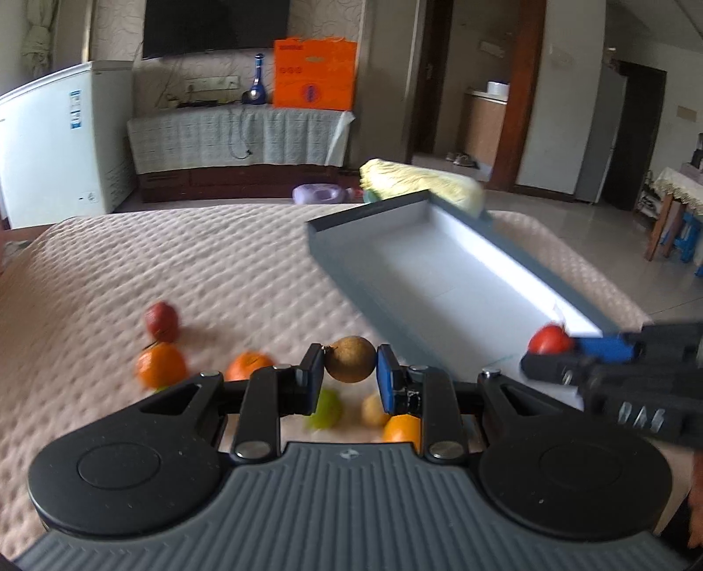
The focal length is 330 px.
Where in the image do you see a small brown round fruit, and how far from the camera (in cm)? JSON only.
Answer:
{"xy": [350, 358], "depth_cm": 13.9}

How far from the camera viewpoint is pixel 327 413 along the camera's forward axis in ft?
0.647

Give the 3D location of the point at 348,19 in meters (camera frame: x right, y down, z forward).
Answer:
(-0.013, -1.599, 1.592)

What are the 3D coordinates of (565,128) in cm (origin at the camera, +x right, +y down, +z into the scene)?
(187.7, -128.4, 221.1)

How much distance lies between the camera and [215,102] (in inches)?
65.48

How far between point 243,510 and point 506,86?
3.392m

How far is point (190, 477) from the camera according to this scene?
0.048m

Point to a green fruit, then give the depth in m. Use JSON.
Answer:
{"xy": [326, 409], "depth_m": 0.198}

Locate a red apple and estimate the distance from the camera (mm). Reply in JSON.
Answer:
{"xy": [548, 338], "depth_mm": 166}

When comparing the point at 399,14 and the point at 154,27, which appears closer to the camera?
the point at 154,27

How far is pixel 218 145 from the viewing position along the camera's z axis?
1528mm

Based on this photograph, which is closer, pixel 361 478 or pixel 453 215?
pixel 361 478

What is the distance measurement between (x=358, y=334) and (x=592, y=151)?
3.405m

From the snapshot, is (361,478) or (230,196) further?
(230,196)

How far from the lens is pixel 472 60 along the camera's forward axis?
2841 millimetres

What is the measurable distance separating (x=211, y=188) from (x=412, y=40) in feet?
5.141

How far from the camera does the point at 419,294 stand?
1.016 ft

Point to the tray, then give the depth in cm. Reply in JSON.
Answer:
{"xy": [352, 281], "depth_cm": 28.2}

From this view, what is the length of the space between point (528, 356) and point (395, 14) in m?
2.232

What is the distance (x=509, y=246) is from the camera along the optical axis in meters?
0.322

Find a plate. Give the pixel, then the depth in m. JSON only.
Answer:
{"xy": [469, 285], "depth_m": 0.324}

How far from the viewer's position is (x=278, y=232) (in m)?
0.434
